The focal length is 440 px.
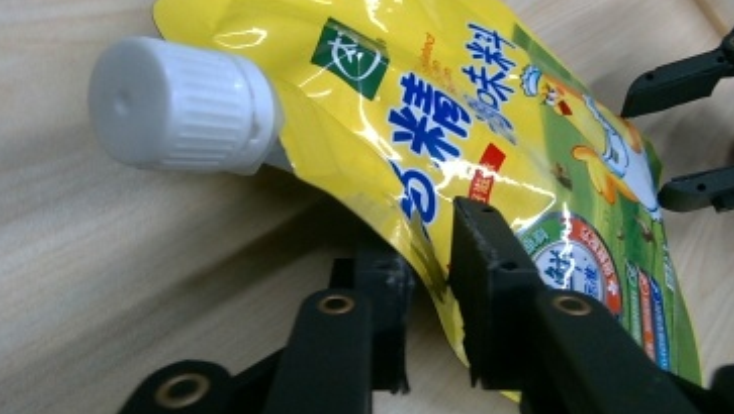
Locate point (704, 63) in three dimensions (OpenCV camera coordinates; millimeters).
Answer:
(141, -60, 175)

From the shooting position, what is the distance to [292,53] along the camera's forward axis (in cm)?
10.1

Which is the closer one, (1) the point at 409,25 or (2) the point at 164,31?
(2) the point at 164,31

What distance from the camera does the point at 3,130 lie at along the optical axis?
101 millimetres

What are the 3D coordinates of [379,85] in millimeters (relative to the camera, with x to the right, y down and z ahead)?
(3, -28, 102)

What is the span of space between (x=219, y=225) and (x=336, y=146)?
0.042m

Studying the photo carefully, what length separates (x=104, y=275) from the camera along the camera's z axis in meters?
0.099

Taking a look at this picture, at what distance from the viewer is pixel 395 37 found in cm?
12.8

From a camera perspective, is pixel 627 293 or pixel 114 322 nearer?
pixel 114 322

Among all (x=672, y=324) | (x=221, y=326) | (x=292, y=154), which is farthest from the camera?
(x=672, y=324)

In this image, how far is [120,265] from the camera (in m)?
0.101

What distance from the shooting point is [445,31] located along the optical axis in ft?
0.469

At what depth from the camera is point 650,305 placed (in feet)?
0.417

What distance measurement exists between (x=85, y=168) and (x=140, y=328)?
0.130 ft

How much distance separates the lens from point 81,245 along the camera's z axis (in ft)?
0.327

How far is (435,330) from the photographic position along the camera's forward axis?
12.5 cm

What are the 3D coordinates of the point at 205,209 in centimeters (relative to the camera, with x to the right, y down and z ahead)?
(-4.1, 0.1, 11.3)

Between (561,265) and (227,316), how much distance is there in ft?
0.267

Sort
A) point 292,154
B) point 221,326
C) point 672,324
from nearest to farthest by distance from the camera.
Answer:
point 292,154, point 221,326, point 672,324

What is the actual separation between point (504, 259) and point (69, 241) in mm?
92

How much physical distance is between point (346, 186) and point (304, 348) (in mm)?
36

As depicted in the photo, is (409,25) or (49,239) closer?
(49,239)

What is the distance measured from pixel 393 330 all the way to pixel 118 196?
0.074 m
